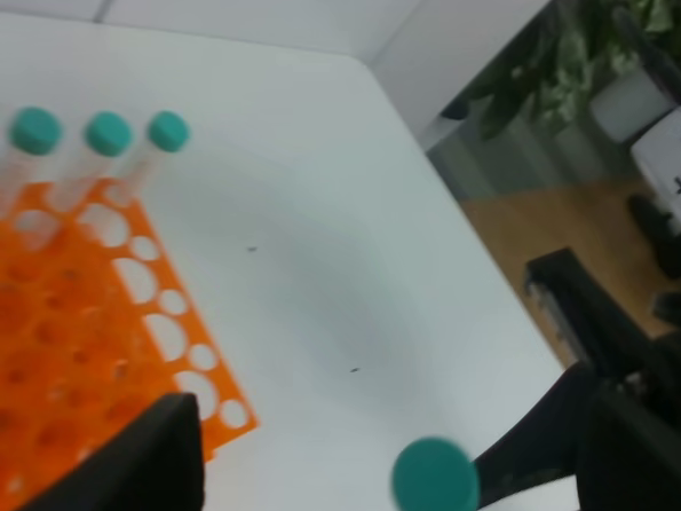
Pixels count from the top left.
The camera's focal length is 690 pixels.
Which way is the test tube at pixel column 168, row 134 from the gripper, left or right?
left
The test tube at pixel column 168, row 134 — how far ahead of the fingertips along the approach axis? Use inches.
approximately 10.2 in
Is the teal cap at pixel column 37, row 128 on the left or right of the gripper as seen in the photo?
left
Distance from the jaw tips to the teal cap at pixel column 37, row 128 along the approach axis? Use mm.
approximately 204 mm
